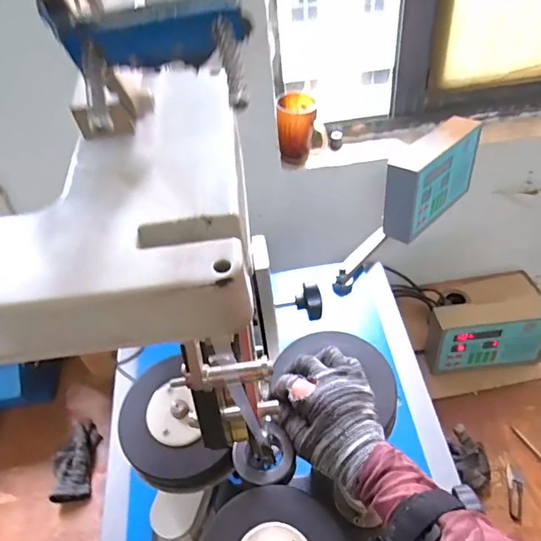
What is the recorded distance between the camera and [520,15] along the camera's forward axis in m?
0.847

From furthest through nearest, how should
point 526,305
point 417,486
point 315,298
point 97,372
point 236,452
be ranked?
point 97,372
point 526,305
point 315,298
point 236,452
point 417,486

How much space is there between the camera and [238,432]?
42.2 centimetres

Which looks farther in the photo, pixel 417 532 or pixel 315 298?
pixel 315 298

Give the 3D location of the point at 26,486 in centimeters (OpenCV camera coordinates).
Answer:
(-47.1, 41.6, 86.7)

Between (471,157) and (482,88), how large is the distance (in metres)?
0.189

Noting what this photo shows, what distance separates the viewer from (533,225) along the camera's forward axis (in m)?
1.110

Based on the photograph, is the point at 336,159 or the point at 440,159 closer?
the point at 440,159

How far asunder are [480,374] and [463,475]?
0.247 meters

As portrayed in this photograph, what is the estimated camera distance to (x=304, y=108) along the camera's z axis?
34.01 inches

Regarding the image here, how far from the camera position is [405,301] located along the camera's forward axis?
1.070m

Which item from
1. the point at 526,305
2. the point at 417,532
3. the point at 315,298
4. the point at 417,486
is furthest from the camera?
the point at 526,305

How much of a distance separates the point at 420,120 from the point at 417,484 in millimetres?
776

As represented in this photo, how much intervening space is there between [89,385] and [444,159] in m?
0.852

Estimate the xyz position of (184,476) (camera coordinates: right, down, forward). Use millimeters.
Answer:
(-85, 203, 444)

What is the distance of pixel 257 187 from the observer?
900 millimetres

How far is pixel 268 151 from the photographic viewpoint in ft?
2.833

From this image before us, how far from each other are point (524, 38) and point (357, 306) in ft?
2.014

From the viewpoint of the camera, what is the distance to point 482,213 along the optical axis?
1021mm

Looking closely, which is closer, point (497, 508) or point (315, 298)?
point (315, 298)

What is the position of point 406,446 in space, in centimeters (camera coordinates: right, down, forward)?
(19.6, 25.2, 64.7)

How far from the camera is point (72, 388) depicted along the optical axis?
994 mm

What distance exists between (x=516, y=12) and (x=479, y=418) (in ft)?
2.553
